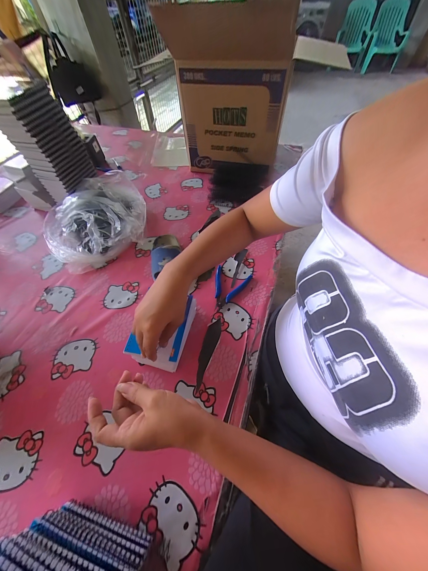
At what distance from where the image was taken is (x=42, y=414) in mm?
357

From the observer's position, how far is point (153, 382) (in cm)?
38.0

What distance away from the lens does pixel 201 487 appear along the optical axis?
0.30m

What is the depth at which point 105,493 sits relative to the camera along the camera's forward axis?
30.0 cm

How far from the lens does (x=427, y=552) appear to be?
14.4 cm

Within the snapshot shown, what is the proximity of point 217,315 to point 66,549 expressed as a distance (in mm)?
357

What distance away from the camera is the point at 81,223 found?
528mm

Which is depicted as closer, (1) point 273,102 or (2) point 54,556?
(2) point 54,556

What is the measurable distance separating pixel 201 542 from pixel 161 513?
0.06 metres

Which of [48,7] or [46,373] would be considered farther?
[48,7]

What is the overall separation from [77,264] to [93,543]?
19.54 inches

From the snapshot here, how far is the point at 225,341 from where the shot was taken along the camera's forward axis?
1.359 feet

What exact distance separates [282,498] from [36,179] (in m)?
0.88

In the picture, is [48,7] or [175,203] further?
[48,7]

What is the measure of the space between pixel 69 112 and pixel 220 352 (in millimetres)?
2413

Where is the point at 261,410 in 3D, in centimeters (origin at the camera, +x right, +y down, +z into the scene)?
(9.3, 24.4, 39.5)

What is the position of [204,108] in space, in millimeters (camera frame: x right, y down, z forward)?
(-27, -520, 593)

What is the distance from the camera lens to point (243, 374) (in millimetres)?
380

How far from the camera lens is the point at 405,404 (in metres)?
0.14

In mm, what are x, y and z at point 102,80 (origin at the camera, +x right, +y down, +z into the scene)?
(-856, -1583, 1556)

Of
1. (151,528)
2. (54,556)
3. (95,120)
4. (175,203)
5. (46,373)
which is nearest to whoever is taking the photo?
(54,556)

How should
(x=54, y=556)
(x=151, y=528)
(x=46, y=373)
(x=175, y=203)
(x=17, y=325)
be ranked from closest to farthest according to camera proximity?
(x=54, y=556) < (x=151, y=528) < (x=46, y=373) < (x=17, y=325) < (x=175, y=203)

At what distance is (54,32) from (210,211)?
210.9 centimetres
